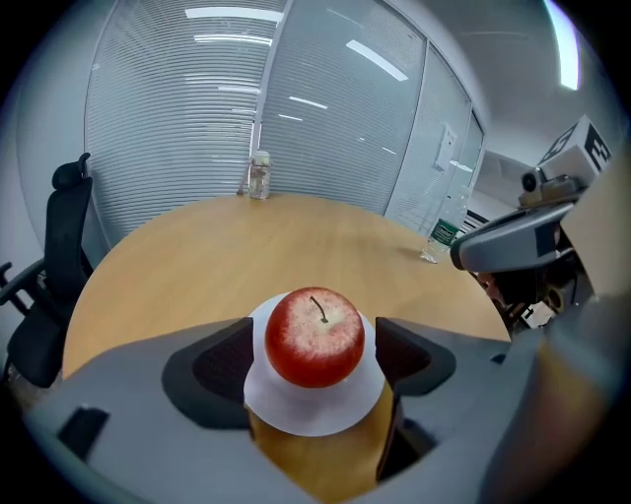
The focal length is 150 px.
Question: What's the as-the-crow-flies distance from the spot at <350, 278> to the apple at pixel <315, 337>?
Answer: 0.162 metres

Question: Could you estimate how far the apple at pixel <315, 337> is from the camera?
Answer: 0.092 metres

Question: Of the spot at <336, 179> and the spot at <267, 192>, which is a longer way from the camera?
Answer: the spot at <336, 179>

